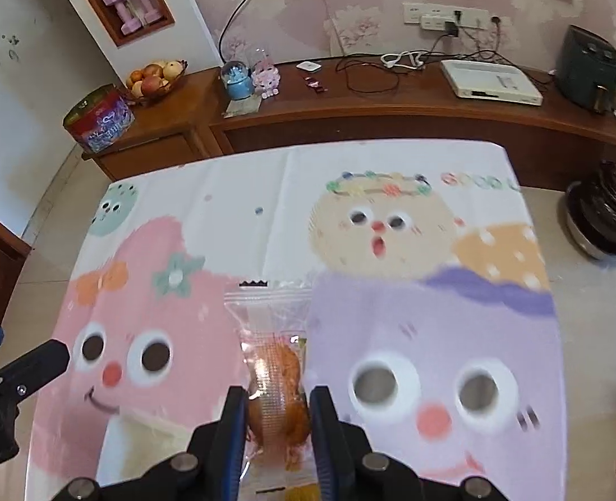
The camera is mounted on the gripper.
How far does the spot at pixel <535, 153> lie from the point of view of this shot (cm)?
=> 102.8 cm
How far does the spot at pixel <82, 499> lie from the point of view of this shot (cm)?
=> 4.9 cm
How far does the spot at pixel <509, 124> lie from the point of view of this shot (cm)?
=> 95.3 cm
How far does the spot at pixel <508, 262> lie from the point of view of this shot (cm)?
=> 33.3 cm
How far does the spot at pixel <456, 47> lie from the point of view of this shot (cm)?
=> 109.4 cm
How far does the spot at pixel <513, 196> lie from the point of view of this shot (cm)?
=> 37.8 cm
